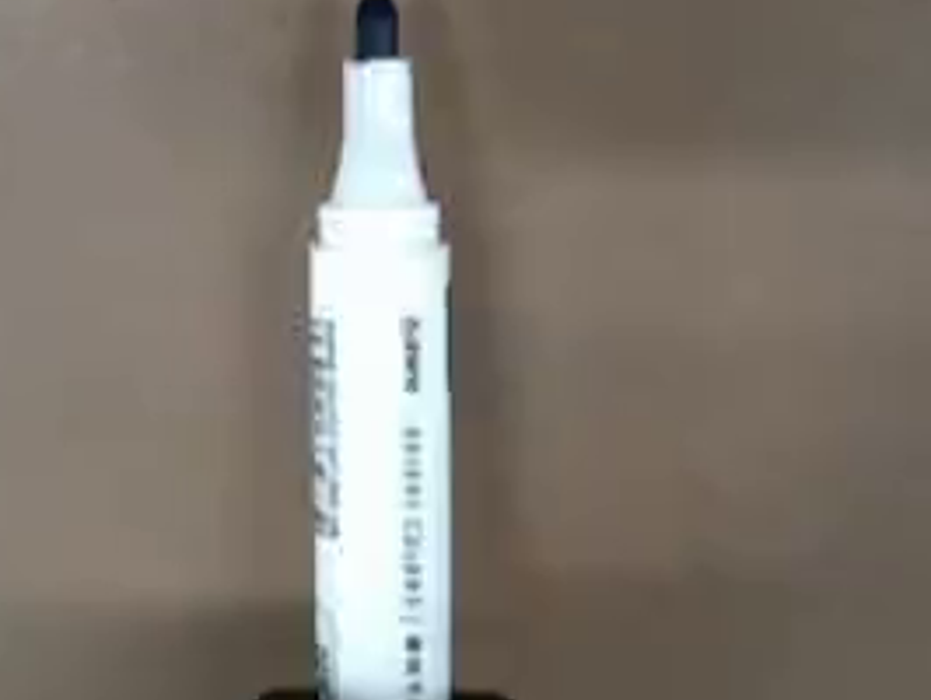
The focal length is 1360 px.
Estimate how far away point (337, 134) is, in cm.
14.9
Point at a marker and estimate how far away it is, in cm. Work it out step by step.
Location: (379, 257)
Opposite edges: (316, 570), (449, 570)
Apparent size = 449 - 316 = 133 px
Physical size ≈ 1.4 cm
Depth = focal length · physical size / apparent size = 1360 · 1.4 / 133 = 14.3 cm
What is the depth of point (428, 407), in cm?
13.6
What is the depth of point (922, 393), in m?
0.16
